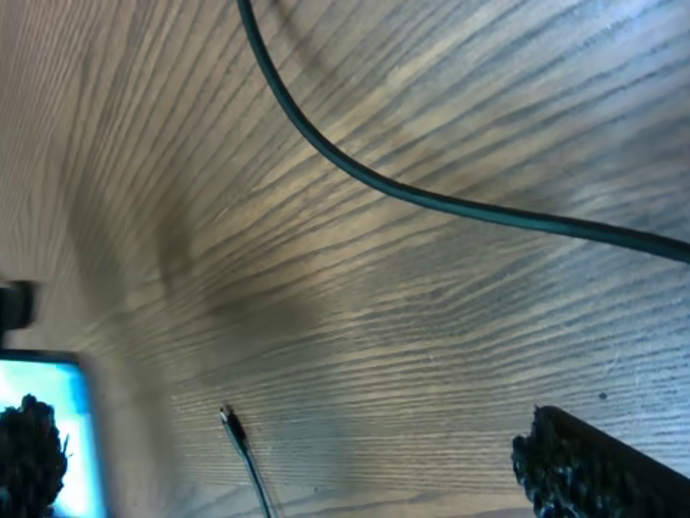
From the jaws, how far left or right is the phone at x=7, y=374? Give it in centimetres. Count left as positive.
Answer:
11.0
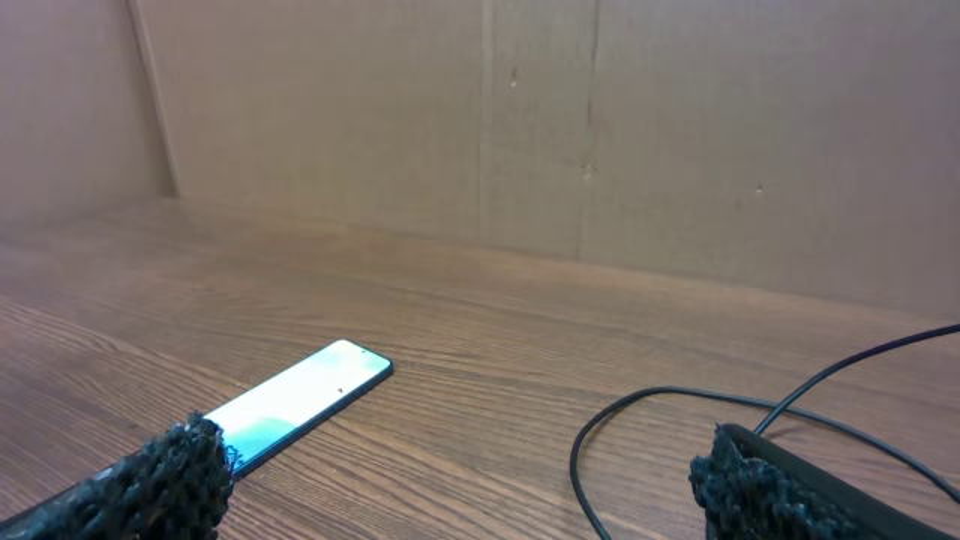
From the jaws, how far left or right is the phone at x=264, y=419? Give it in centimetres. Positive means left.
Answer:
16.4
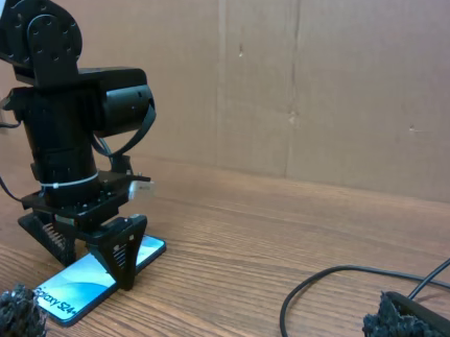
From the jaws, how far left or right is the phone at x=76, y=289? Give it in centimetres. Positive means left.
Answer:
15.1
